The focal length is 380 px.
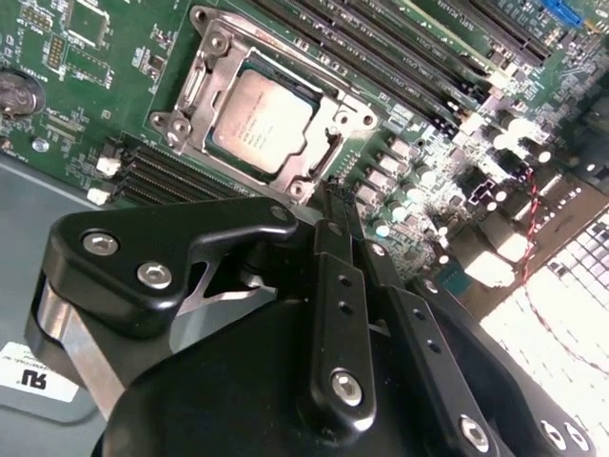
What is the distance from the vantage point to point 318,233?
0.117 meters

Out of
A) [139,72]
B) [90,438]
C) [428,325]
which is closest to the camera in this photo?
[428,325]

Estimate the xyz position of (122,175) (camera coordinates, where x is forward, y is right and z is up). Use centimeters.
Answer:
(20.6, -10.0, 2.8)

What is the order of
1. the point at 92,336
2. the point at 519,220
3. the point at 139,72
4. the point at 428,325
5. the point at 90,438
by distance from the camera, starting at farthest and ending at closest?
the point at 519,220 > the point at 139,72 > the point at 90,438 > the point at 428,325 > the point at 92,336

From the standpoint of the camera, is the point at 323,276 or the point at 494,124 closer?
the point at 323,276

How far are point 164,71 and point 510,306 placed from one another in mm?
222

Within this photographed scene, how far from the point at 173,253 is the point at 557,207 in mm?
210

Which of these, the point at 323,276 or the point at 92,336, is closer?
the point at 92,336

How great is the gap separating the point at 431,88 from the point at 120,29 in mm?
151

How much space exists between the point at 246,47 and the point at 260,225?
0.353 feet

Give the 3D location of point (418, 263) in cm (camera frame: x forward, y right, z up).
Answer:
(24.5, 7.5, -2.4)

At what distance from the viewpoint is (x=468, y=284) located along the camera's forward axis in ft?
0.784

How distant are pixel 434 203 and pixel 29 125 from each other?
22.9cm

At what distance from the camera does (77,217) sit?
7.6cm

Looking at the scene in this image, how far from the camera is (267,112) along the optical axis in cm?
18.6

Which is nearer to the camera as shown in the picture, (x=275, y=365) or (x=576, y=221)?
(x=275, y=365)

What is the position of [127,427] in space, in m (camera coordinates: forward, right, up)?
(0.051, -0.024, -0.028)

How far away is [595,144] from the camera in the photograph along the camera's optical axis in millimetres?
197

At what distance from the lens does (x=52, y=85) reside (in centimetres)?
18.9

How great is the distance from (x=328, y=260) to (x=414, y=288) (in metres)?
0.034

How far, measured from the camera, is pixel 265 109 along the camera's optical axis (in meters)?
0.186

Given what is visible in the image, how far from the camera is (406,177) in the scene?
0.213m

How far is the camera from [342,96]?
0.616 ft
